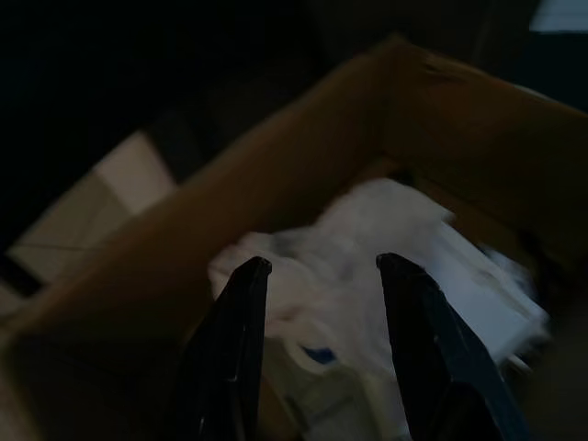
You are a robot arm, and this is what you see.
**Between the spot at pixel (x=233, y=169) and the spot at pixel (x=274, y=355), which is further from where the shot was taken? Return JSON.**
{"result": "spot at pixel (x=274, y=355)"}

**depth of the spot at pixel (x=356, y=233)
Give it in millimetres. Return JSON.**
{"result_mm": 287}

**What's the distance from my viewpoint to the spot at pixel (x=282, y=406)? Give it in millimetres. Return JSON.**
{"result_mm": 346}

**Going by depth from the camera, is the spot at pixel (x=442, y=326) the nearer one relative to the spot at pixel (x=69, y=304)? Return JSON.**
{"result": true}

**Let me know the depth of the spot at pixel (x=16, y=387). Give it in millimetres. Return JSON.**
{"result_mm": 226}

**Distance of the spot at pixel (x=233, y=169) relative to the spot at pixel (x=274, y=355)? Give it in millimetres. Return JSON.**
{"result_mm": 181}

**Estimate the true distance between the spot at pixel (x=16, y=387) and the spot at pixel (x=69, y=304). Give it in millimetres. Return JSON.**
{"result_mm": 54}

